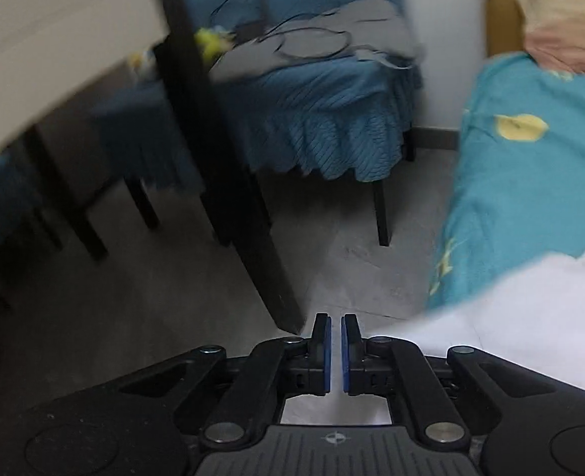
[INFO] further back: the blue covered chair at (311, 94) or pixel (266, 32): pixel (266, 32)
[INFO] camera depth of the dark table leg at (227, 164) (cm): 50.0
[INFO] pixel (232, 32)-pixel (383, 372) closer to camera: pixel (383, 372)
